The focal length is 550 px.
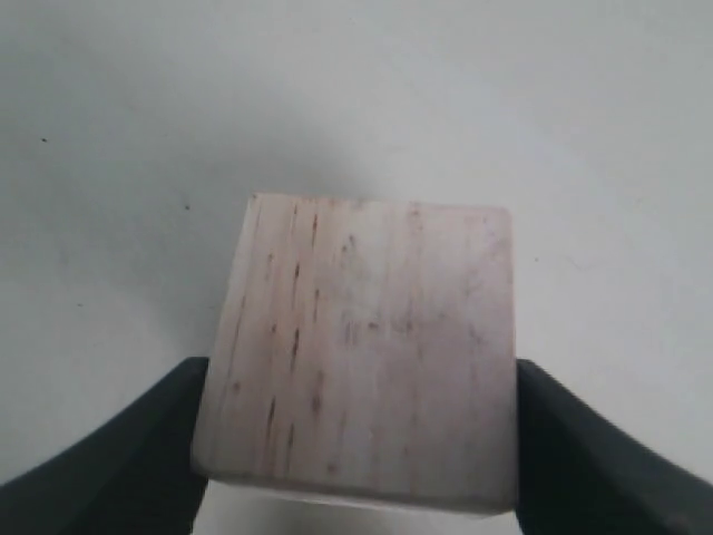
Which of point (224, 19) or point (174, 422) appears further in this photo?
point (224, 19)

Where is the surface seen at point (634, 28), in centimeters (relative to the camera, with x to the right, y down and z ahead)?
(11.2, -8.6, 22.2)

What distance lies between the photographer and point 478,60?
8.68 inches

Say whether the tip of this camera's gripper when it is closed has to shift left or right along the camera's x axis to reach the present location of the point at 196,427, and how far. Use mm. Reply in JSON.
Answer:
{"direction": "left", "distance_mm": 29}

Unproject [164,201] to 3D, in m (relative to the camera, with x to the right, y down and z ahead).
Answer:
(-0.071, -0.016, 0.205)

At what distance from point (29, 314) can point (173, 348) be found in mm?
53

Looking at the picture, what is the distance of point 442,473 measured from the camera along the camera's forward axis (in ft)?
0.245

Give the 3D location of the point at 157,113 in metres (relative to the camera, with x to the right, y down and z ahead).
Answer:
(-0.079, -0.053, 0.221)

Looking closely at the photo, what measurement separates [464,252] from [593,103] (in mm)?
136

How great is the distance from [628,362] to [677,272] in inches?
1.42

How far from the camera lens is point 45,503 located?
6.7 cm

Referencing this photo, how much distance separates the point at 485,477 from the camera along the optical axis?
0.290 feet

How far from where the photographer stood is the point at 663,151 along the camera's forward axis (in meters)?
0.200

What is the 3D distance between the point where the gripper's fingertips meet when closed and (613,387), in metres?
0.092

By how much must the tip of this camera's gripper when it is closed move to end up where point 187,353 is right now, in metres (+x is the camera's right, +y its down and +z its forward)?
(-0.056, 0.002, 0.061)

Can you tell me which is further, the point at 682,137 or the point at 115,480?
the point at 682,137

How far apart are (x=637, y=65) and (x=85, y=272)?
8.67 inches

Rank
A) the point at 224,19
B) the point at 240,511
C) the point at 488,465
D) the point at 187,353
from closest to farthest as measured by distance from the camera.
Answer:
the point at 240,511 < the point at 488,465 < the point at 187,353 < the point at 224,19

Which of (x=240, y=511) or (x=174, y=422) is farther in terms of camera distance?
(x=174, y=422)

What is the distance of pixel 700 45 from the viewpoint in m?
0.216

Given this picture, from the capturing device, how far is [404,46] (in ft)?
0.741

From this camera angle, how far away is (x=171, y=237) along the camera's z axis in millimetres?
198

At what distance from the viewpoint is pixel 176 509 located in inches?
3.64

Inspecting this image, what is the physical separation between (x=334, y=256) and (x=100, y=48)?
188 millimetres

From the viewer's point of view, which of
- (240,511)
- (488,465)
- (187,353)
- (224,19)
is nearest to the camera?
(240,511)

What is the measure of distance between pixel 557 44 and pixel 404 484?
201mm

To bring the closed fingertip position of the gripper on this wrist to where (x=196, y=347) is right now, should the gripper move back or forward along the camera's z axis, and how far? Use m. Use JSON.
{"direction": "forward", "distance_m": 0.062}
